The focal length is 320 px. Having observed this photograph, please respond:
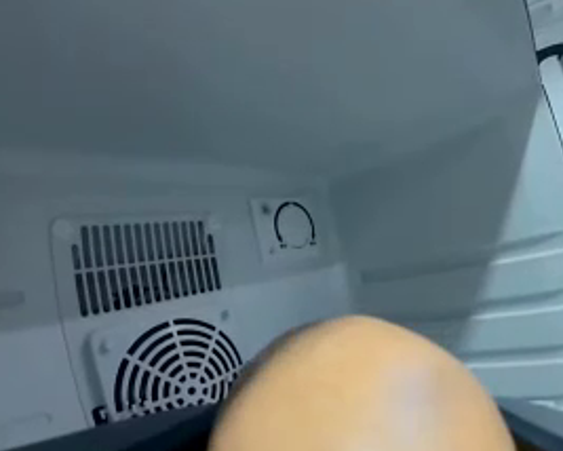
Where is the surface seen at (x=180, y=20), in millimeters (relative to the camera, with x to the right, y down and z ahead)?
(-35, -67, 96)

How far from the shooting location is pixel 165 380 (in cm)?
16.5

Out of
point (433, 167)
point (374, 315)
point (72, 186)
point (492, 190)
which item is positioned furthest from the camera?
point (374, 315)

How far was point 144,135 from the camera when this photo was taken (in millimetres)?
166

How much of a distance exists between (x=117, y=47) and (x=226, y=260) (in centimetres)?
15.2

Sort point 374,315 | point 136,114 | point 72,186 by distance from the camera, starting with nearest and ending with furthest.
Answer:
point 136,114, point 72,186, point 374,315

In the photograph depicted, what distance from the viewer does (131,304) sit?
175mm

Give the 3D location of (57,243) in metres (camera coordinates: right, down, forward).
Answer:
(-0.119, 0.008, 0.158)

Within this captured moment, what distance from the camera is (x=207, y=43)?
0.361 feet

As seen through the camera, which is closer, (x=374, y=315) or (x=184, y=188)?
(x=184, y=188)

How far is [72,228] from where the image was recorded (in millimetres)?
164

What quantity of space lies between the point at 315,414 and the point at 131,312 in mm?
137

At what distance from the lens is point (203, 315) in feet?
0.65

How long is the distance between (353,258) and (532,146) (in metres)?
0.18

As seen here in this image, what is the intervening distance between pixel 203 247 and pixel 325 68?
0.14 m

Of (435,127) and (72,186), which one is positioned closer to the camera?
(72,186)

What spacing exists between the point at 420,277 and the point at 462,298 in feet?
0.13

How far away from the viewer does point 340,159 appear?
0.813ft

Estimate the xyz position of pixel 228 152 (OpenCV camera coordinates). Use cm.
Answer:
(-3.5, -4.8, 21.1)

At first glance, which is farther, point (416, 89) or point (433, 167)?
point (433, 167)

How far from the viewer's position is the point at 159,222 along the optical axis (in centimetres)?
19.9

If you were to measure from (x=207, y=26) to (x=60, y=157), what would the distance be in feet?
0.37

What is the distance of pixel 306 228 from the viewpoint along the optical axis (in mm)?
283
